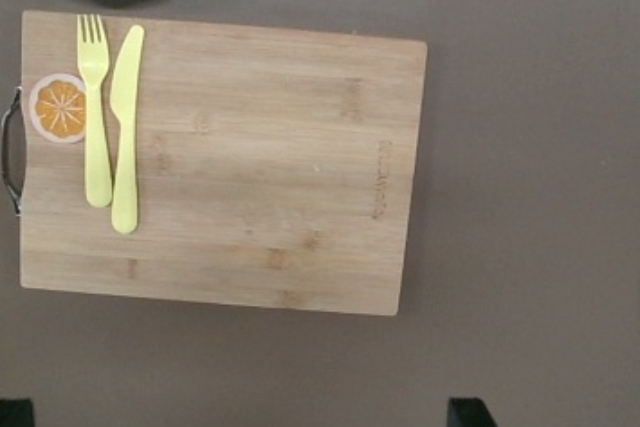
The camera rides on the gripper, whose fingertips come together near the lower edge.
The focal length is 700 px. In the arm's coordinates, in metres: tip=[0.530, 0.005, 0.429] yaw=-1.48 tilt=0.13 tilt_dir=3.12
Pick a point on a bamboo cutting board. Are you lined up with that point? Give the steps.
Bamboo cutting board: at (278, 134)
Spot straight below the gripper: (281, 116)
Error right in the picture: about -0.003 m
Error up in the picture: about -0.015 m
Picture right, in the arm's axes = (cos(yaw), sin(yaw)) = (cos(-1.48), sin(-1.48)) = (0.091, -0.996)
Picture up, in the arm's axes = (-sin(yaw), cos(yaw)) = (0.996, 0.091)
Move = error right * picture right + error up * picture up = -0.003 * (0.091, -0.996) + (-0.015) * (0.996, 0.091) = (-0.015, 0.002) m
Target = tip + move = (0.530, 0.005) + (-0.015, 0.002) = (0.515, 0.007) m
Length of the move = sqrt((-0.015)^2 + 0.002^2) = 0.015 m
Lined up (within 0.02 m)? 0.015 < 0.02, so yes
